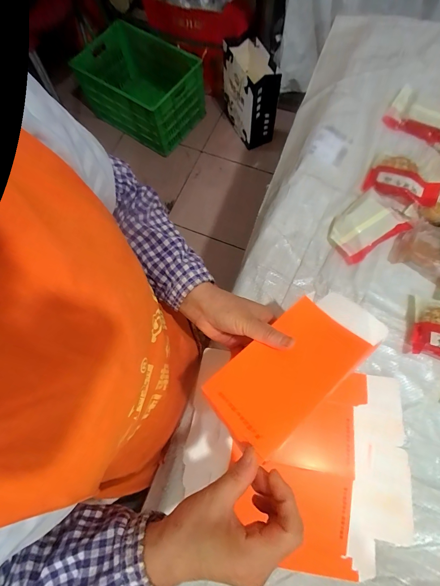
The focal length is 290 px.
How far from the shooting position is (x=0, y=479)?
180 millimetres

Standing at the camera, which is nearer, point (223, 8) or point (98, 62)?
point (223, 8)

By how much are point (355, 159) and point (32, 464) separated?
2.106ft

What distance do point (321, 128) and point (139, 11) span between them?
127.9cm

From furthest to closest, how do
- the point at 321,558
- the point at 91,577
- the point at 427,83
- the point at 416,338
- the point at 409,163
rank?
the point at 427,83
the point at 409,163
the point at 416,338
the point at 321,558
the point at 91,577

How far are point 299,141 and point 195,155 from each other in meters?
0.893

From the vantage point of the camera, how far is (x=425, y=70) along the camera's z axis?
630 millimetres

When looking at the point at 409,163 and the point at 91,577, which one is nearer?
the point at 91,577

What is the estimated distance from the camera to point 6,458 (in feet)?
0.591

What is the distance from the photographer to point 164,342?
0.356 meters

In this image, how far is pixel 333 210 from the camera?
0.519m

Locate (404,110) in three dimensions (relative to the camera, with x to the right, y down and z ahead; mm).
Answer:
(363, -360, 572)

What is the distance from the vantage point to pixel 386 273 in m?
0.491

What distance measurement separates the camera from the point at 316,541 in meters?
0.368

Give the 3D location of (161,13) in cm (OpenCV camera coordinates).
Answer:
(-23.1, -110.9, 115.1)

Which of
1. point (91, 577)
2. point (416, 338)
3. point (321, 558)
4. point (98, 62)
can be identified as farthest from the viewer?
point (98, 62)

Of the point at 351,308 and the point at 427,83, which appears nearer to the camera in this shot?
the point at 351,308

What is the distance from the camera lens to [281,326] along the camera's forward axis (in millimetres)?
335

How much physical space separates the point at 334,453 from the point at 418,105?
653 millimetres

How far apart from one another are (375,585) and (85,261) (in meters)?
0.512

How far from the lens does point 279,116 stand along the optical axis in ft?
4.929

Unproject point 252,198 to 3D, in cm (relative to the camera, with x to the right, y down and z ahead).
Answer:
(15.4, -45.3, 139.7)

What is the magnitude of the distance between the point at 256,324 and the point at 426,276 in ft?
1.118
